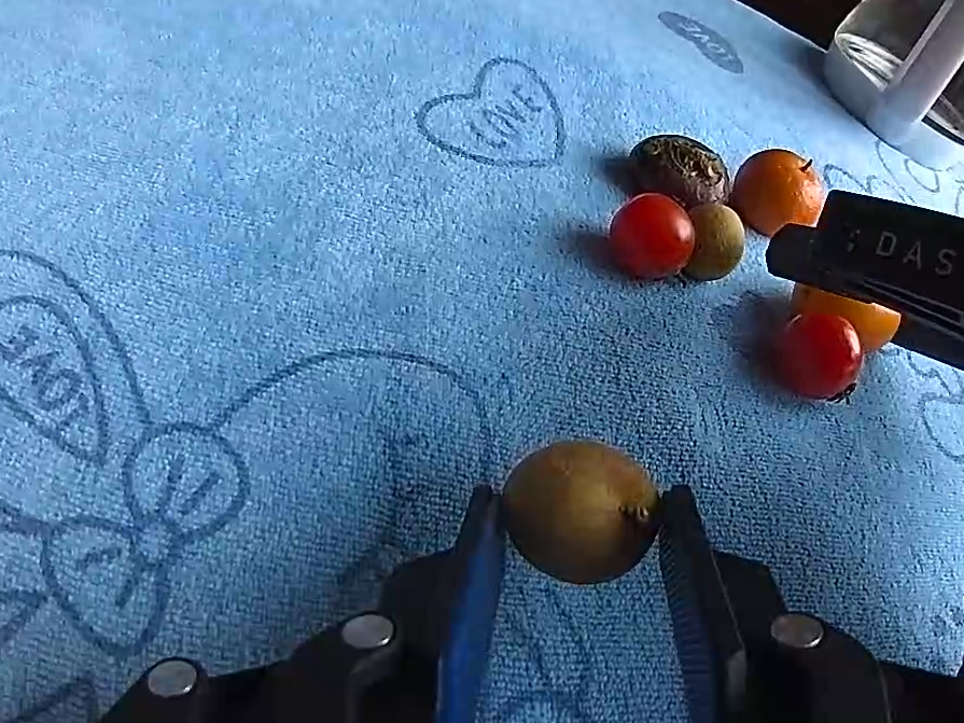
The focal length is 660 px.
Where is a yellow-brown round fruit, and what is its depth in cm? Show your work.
Position in the image: (584, 512)
Edge pixels: (580, 440), (580, 585)
Size in pixels = 585 - 440 = 145 px
True size ~ 2.6 cm
Depth = focal length * true size / size in pixels = 660 * 2.6 / 145 = 11.8 cm
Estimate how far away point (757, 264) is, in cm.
25.7
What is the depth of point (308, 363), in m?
0.146
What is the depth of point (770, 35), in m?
0.508
